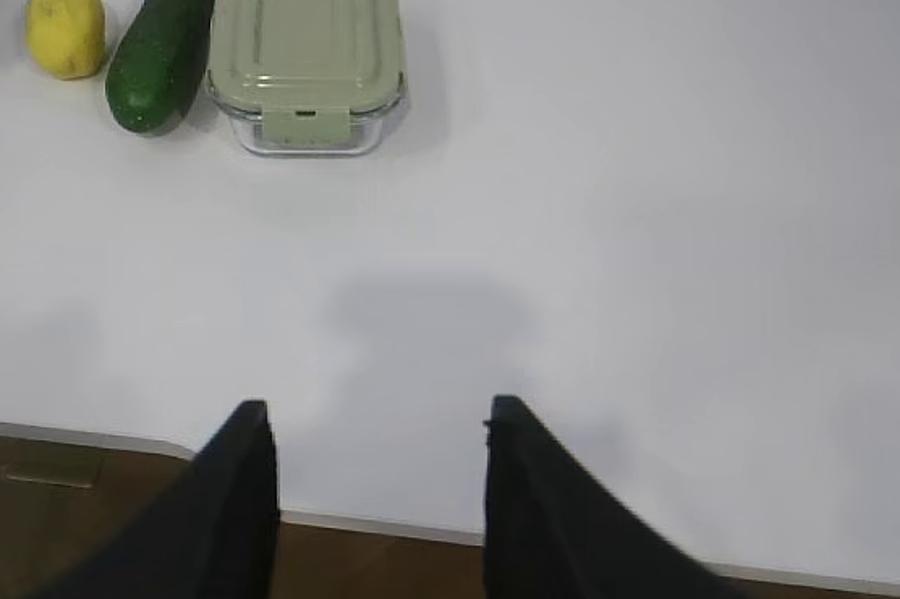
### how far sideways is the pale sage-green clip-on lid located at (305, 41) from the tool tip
left: 3.2 centimeters

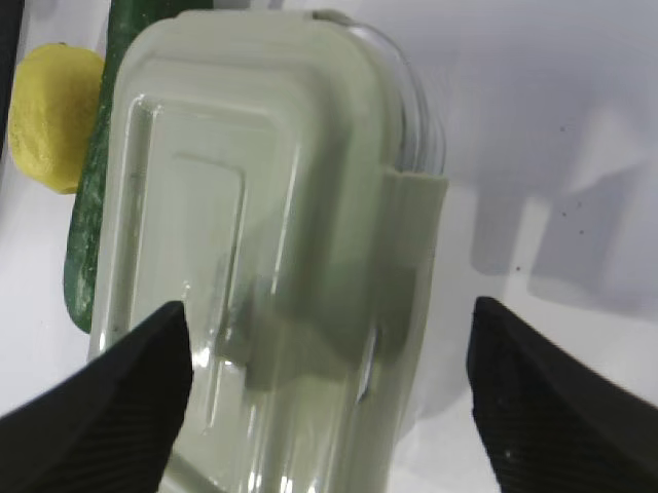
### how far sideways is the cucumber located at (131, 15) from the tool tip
left: 6.7 centimeters

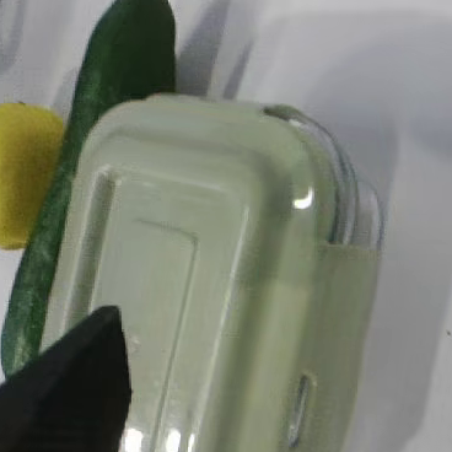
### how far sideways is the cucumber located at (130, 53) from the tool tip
left: 5.9 centimeters

